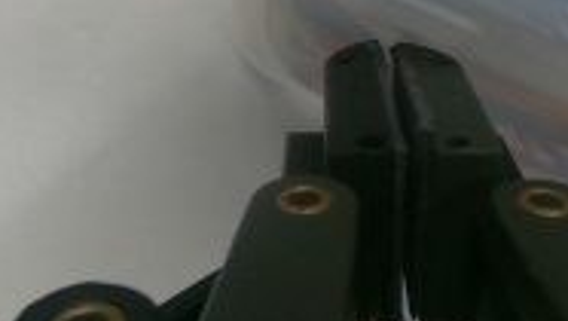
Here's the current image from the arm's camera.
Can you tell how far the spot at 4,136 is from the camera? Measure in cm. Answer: 13.9 cm
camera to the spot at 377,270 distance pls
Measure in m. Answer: 0.085 m
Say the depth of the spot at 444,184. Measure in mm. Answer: 79 mm
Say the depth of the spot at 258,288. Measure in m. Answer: 0.064 m
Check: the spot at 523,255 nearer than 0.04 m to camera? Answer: no
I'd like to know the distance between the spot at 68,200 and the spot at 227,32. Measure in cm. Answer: 5.2 cm
